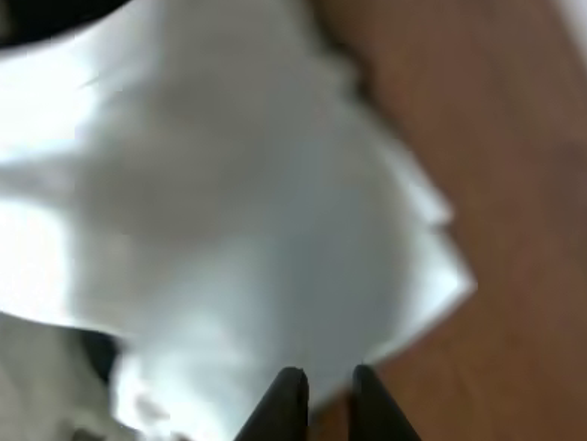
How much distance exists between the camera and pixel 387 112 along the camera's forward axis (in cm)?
39.5

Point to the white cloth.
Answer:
[209,202]

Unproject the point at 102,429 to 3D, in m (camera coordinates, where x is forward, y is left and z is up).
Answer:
(0.280, 0.108, -0.119)

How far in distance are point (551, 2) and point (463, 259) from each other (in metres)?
0.28

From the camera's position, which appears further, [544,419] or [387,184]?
[544,419]

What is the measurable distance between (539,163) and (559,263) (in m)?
0.11

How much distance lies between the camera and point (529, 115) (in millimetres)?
465

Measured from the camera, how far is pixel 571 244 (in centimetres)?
50.0

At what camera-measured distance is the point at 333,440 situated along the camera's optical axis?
0.39m

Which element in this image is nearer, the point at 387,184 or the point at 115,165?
the point at 115,165

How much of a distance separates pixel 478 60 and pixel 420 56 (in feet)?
0.22

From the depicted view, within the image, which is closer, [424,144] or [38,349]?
[38,349]

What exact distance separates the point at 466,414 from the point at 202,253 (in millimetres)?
313

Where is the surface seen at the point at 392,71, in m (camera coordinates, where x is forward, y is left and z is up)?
(0.396, -0.082, 0.123)

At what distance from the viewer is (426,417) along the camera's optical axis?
43.0 centimetres

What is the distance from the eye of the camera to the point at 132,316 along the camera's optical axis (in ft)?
0.92

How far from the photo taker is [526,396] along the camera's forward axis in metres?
0.48

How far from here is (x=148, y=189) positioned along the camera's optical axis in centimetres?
28.6
